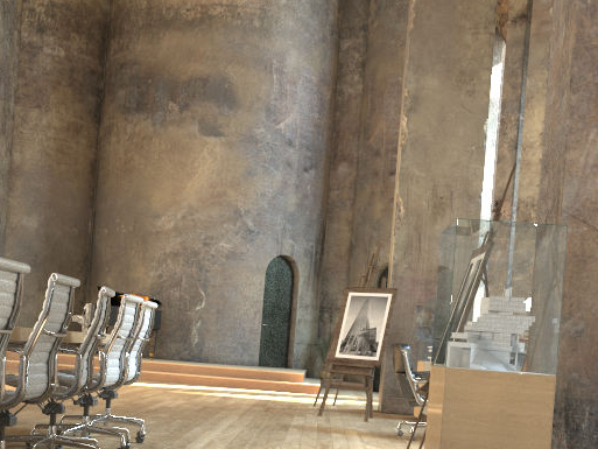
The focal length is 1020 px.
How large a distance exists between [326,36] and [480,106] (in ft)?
28.4

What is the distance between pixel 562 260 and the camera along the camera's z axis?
175ft

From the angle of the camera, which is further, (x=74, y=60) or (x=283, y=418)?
(x=74, y=60)

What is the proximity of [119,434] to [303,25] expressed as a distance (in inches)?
632

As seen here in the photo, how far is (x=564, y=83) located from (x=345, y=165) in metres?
15.4

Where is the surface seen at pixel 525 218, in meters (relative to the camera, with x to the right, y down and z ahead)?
(2.75, -0.05, 12.85)

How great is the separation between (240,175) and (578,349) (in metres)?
14.3

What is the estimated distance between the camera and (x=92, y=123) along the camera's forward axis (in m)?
22.2

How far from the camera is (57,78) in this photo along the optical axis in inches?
843

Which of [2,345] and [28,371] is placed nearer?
[2,345]

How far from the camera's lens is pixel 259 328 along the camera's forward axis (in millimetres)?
20364

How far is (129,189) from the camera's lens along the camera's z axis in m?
20.8

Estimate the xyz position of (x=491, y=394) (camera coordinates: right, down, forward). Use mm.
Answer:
(1050, 932, 5629)

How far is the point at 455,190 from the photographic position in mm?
13704

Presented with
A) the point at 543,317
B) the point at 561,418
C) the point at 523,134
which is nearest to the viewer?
the point at 561,418

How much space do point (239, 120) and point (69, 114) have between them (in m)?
3.77

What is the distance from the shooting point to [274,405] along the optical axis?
43.3ft

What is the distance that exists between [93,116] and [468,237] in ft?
113

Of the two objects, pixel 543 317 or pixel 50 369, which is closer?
pixel 50 369

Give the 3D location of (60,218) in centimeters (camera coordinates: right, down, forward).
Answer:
(-500, -13, 2128)

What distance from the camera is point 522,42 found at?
14.9 metres

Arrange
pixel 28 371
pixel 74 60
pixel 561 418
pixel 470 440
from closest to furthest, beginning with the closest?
1. pixel 28 371
2. pixel 470 440
3. pixel 561 418
4. pixel 74 60

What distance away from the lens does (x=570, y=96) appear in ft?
22.2
